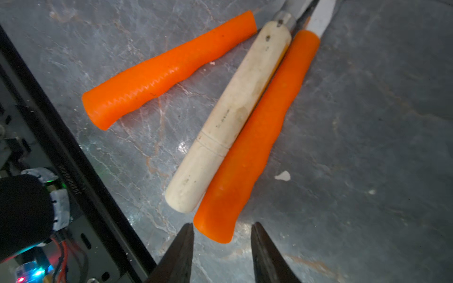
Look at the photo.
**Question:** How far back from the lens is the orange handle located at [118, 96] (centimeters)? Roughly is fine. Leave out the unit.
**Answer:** 12

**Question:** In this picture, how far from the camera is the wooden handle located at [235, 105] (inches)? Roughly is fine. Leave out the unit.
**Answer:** 4

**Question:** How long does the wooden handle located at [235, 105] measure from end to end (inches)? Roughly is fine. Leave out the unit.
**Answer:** 5

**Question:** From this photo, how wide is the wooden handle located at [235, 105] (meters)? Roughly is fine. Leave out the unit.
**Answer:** 0.02

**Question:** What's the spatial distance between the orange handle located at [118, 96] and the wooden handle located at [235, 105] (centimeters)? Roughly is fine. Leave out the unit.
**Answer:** 9

